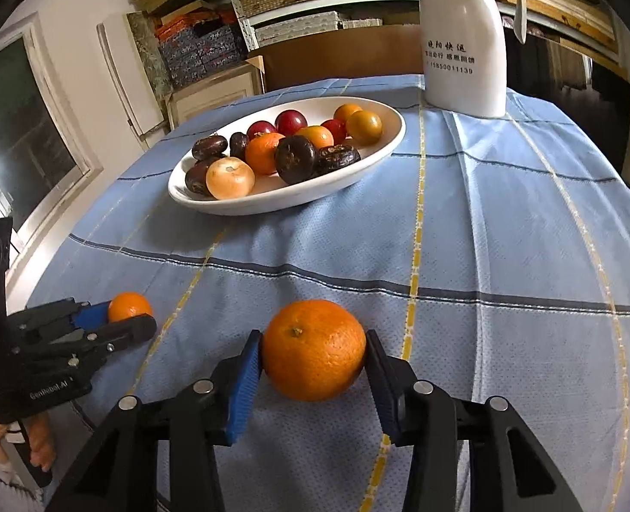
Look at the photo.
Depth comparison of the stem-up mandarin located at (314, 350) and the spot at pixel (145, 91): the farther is the spot at pixel (145, 91).
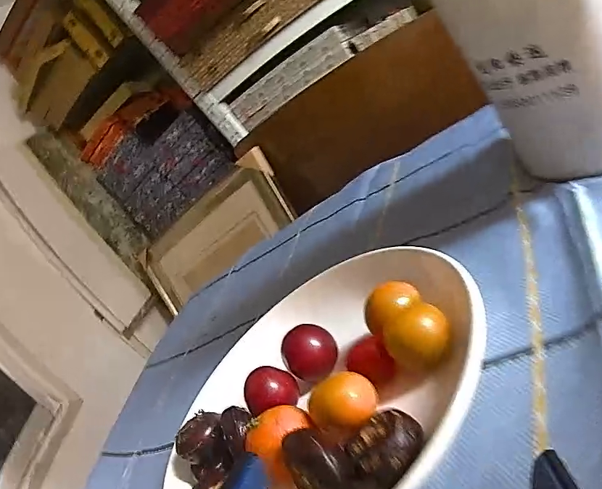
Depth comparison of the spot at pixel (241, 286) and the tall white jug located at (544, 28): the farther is the spot at pixel (241, 286).
